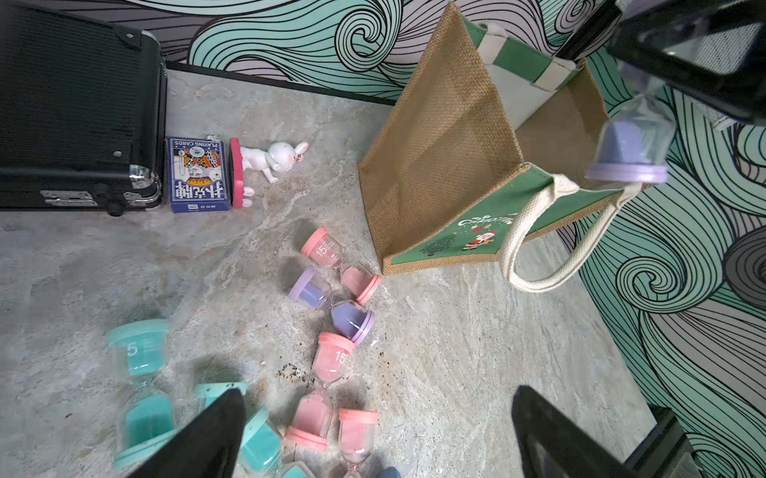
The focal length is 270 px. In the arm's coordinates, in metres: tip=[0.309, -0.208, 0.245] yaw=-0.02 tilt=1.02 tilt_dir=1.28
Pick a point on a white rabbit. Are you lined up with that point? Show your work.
White rabbit: at (280, 158)
Where the gripper would land if lowered vertically: (289, 398)
Offset right in the picture ≈ -0.056 m
Offset up in the picture ≈ 0.265 m
Picture right, in the arm's axes = (cos(yaw), sin(yaw)) = (cos(-0.02), sin(-0.02)) = (1.000, -0.020)
Picture up, in the arm's axes = (-sin(yaw), cos(yaw)) = (0.020, 1.000)
Move = offset right * picture right + offset up * picture up = -0.056 * (1.000, -0.020) + 0.265 * (0.020, 1.000) = (-0.051, 0.266) m
Goal = tip + move = (0.309, -0.208) + (-0.051, 0.266) = (0.258, 0.058) m
Distance to move = sqrt((-0.051)^2 + 0.266^2) = 0.271 m
Lined up (within 0.02 m)? 0.271 >= 0.02, so no
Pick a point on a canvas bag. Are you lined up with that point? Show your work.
Canvas bag: at (469, 185)
Where the gripper would land if lowered vertically: (289, 398)
Offset right in the picture ≈ 0.118 m
Offset up in the picture ≈ 0.167 m
Picture right, in the arm's axes = (cos(yaw), sin(yaw)) = (cos(-0.02), sin(-0.02)) = (1.000, -0.020)
Picture up, in the arm's axes = (-sin(yaw), cos(yaw)) = (0.020, 1.000)
Move = offset right * picture right + offset up * picture up = 0.118 * (1.000, -0.020) + 0.167 * (0.020, 1.000) = (0.121, 0.165) m
Goal = tip + move = (0.309, -0.208) + (0.121, 0.165) = (0.430, -0.043) m
Distance to move = sqrt(0.121^2 + 0.165^2) = 0.205 m
Lined up (within 0.02 m)? 0.205 >= 0.02, so no
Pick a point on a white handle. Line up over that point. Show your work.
White handle: at (562, 188)
Where the gripper would land if lowered vertically: (289, 398)
Offset right in the picture ≈ 0.171 m
Offset up in the picture ≈ 0.145 m
Picture right, in the arm's axes = (cos(yaw), sin(yaw)) = (cos(-0.02), sin(-0.02)) = (1.000, -0.020)
Picture up, in the arm's axes = (-sin(yaw), cos(yaw)) = (0.020, 1.000)
Move = offset right * picture right + offset up * picture up = 0.171 * (1.000, -0.020) + 0.145 * (0.020, 1.000) = (0.174, 0.142) m
Goal = tip + move = (0.309, -0.208) + (0.174, 0.142) = (0.483, -0.066) m
Distance to move = sqrt(0.174^2 + 0.142^2) = 0.225 m
Lined up to begin with (within 0.02 m)? 0.225 >= 0.02, so no
